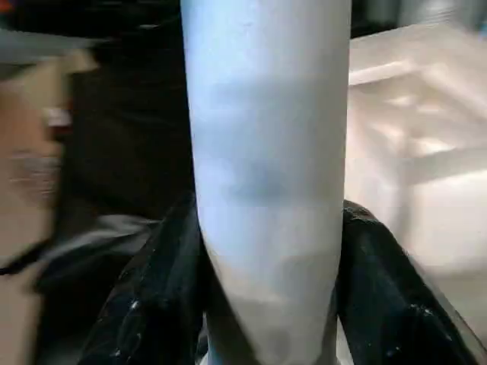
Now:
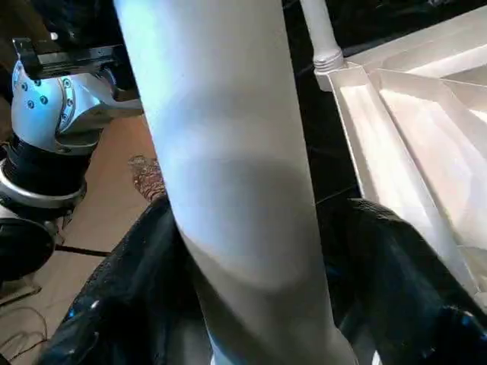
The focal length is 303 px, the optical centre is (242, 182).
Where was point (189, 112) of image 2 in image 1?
moved
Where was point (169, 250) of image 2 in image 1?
on the gripper
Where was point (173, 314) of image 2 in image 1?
on the gripper
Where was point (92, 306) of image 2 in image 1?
on the gripper
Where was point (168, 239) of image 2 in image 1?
on the gripper
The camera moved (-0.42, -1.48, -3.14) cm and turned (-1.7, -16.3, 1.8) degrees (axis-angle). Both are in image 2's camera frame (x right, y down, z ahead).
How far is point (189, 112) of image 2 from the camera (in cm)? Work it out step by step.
Same point in image 1: it moved, so can't triangulate
Depth ≈ 7.0 cm
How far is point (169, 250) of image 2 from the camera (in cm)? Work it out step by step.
Same point in image 1: it moves with the camera, so can't triangulate
Depth ≈ 7.3 cm
